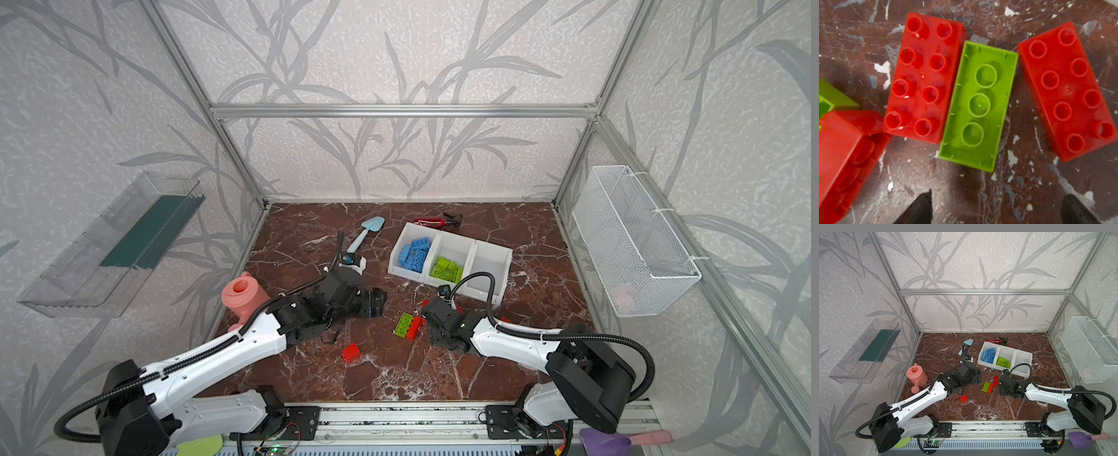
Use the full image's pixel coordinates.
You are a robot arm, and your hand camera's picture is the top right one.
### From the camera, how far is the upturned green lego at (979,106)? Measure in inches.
4.2 inches

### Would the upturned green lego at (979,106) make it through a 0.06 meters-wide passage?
yes

